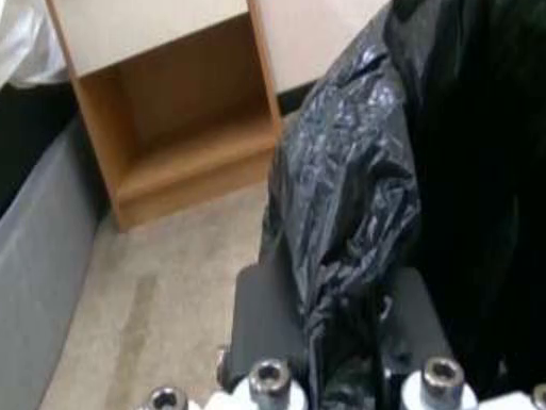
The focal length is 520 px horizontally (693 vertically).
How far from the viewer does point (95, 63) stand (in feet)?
3.488

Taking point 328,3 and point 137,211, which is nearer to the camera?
point 137,211

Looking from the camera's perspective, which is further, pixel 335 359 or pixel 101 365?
pixel 101 365

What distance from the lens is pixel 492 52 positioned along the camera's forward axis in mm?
147

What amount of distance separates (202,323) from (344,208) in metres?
0.747

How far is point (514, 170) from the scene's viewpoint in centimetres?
16.7

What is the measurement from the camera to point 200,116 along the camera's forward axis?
55.96 inches

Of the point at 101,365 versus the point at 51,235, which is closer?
the point at 101,365

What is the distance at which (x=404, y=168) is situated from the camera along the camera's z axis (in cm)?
11.0

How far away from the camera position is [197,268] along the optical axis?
0.968 meters

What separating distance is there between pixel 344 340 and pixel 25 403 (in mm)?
760

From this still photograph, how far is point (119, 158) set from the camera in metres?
1.217

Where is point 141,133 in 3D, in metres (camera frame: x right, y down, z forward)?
(-0.360, -0.144, 1.422)

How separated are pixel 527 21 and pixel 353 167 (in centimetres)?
7.2

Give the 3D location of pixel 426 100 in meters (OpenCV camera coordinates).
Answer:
(0.039, -0.020, 0.133)

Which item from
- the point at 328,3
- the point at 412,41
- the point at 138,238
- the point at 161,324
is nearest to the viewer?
the point at 412,41

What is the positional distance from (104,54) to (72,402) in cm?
53.7

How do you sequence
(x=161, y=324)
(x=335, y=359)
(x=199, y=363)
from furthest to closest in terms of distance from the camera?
(x=161, y=324) → (x=199, y=363) → (x=335, y=359)

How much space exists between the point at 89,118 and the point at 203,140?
0.910ft

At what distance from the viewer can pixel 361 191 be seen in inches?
4.32

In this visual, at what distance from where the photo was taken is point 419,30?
133 millimetres

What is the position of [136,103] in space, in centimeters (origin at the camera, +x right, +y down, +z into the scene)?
(-36.6, -20.2, 140.6)

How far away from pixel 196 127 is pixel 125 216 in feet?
0.933
